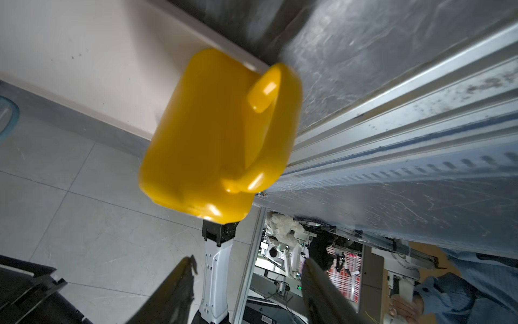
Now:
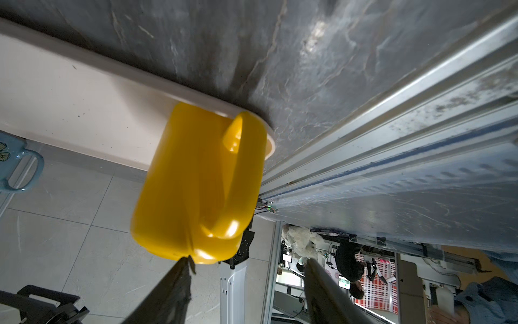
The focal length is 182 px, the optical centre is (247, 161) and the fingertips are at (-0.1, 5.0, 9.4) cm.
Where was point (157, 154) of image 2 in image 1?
[173, 102]
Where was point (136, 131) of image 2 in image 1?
[138, 86]
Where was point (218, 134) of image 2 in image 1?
[243, 90]
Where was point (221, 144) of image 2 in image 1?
[246, 101]
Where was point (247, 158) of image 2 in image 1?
[284, 112]
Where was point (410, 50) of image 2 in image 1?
[469, 14]
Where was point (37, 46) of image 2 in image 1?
out of view
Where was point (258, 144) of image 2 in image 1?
[297, 98]
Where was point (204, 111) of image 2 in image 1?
[232, 60]
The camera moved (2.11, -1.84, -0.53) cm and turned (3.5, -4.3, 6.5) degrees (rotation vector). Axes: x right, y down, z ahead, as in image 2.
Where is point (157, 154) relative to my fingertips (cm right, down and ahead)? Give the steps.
Match in image 1: (173, 102)
Lens distortion: small, but non-square pixels can throw off triangulation
Estimated depth ≈ 12.7 cm
Right of the camera = (x − centre x) × depth ÷ focal length = (157 − 247) × 12.7 ÷ 182 = -6.3 cm
Down from the camera = (y − centre y) × depth ÷ focal length = (154 − 161) × 12.7 ÷ 182 = -0.5 cm
From the fingertips = (right, down, depth) − fingertips = (-6.3, -0.5, 12.7) − (-0.1, 5.0, 9.4) = (-6.2, -5.5, 3.3) cm
Would closing now pinch that exact spot? no
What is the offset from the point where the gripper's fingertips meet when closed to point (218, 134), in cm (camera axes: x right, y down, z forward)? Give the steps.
Match in image 1: (243, 90)
Lens distortion: small
Corrected for the turn = (243, 90) rotated by (-3.5, 4.3, -6.5) degrees = (249, 103)
Shift in x = 249 − 218 = 31 px
Pixels from centre = 249 − 247 = 2 px
Depth = (focal length × move right − pixels from centre × move ahead) ÷ shift = (182 × 2.11 − 2 × (-0.53)) ÷ 31 = (384.02 − (-1.06)) ÷ 31 = 385.08 ÷ 31 = 12.4 cm
Right of the camera = (x − centre x) × depth ÷ focal length = (218 − 247) × 12.4 ÷ 182 = -2.0 cm
Down from the camera = (y − centre y) × depth ÷ focal length = (134 − 161) × 12.4 ÷ 182 = -1.8 cm
From the fingertips = (right, down, depth) − fingertips = (-2.0, -1.8, 12.4) − (-0.1, 5.0, 9.4) = (-1.9, -6.8, 3.0) cm
Would closing now pinch that exact spot? no
